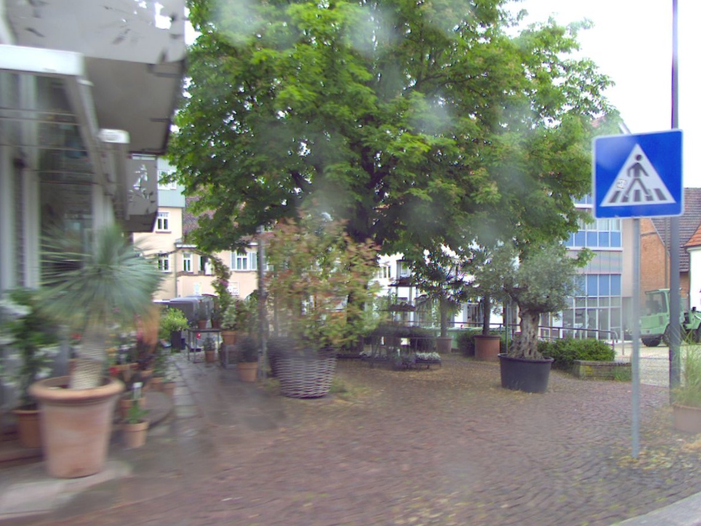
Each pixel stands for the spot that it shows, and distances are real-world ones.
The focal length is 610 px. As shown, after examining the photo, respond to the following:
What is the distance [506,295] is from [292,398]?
534 centimetres

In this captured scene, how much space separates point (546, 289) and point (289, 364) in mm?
4887

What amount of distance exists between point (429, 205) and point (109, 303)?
9.00 m

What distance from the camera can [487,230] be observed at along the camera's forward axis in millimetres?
13728

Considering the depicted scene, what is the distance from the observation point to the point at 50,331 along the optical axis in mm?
4864

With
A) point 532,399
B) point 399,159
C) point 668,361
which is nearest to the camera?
point 668,361

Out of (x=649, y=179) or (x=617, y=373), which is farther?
(x=617, y=373)

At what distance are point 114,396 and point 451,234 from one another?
778 centimetres

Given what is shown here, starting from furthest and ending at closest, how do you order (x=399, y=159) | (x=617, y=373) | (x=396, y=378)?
1. (x=617, y=373)
2. (x=399, y=159)
3. (x=396, y=378)

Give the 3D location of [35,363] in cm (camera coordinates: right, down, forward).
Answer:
(-252, 77, 478)

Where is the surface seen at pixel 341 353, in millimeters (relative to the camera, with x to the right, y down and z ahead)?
(-239, 2184, 15169)

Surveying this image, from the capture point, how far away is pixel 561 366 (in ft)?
46.6

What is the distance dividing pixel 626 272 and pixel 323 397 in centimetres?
4306

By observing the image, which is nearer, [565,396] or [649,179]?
[649,179]

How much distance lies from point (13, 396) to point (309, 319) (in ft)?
10.6

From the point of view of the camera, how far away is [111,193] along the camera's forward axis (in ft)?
28.4

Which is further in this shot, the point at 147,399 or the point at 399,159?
the point at 399,159

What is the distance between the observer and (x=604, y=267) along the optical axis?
137ft

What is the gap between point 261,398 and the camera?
292 inches

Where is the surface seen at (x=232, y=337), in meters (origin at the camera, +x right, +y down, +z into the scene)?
(-2.15, 1.32, 11.01)

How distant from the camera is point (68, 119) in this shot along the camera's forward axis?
15.9ft

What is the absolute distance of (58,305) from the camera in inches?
177

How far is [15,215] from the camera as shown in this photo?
21.6ft
